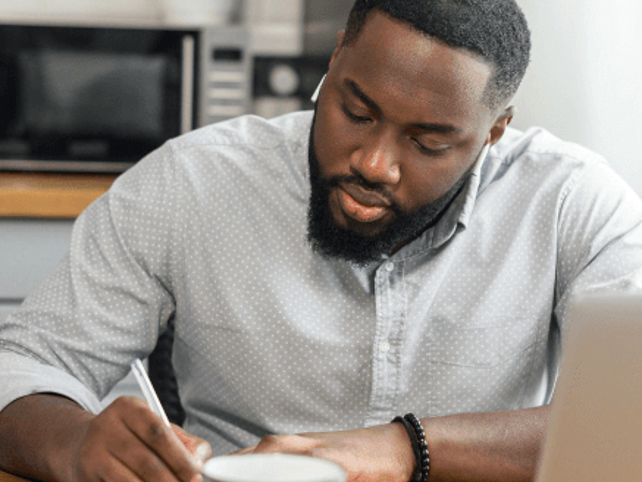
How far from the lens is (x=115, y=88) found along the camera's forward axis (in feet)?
7.46

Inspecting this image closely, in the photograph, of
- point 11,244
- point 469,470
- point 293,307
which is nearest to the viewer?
point 469,470

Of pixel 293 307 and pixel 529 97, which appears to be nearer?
pixel 293 307

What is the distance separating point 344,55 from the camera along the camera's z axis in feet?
3.83

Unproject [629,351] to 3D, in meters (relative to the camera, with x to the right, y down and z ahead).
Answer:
(0.16, 0.06, 0.61)

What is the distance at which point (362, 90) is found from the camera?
1112 millimetres

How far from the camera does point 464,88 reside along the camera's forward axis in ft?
3.68

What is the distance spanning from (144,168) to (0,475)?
1.51 ft

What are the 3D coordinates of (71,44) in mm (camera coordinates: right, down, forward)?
(-488, -383, 2244)

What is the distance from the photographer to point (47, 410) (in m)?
1.02

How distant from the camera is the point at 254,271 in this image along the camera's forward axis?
130cm

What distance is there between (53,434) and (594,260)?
2.01 feet

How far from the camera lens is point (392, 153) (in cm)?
113

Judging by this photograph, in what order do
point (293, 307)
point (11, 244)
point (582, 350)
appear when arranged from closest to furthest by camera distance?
point (582, 350) < point (293, 307) < point (11, 244)

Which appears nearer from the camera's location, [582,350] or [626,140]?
[582,350]

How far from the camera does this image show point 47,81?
2.25m

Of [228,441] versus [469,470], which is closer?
[469,470]

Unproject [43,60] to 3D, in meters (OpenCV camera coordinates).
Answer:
(-0.54, -0.35, 2.24)

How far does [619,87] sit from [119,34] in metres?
0.95

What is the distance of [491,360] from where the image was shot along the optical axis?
50.9 inches

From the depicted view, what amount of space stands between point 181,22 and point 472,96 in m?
1.49

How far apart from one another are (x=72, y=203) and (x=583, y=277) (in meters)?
1.08

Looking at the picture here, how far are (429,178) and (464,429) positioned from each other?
0.27m
